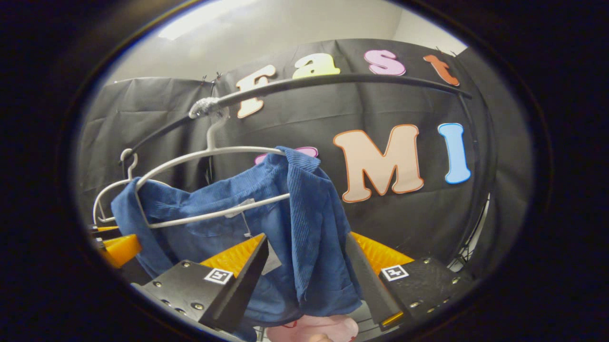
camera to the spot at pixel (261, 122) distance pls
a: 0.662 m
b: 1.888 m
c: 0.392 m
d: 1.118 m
a
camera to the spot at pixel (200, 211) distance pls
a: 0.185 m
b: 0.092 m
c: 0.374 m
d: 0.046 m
a
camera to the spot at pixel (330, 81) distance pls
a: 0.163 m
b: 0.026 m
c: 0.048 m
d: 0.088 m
a
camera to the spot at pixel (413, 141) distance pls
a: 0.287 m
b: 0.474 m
b
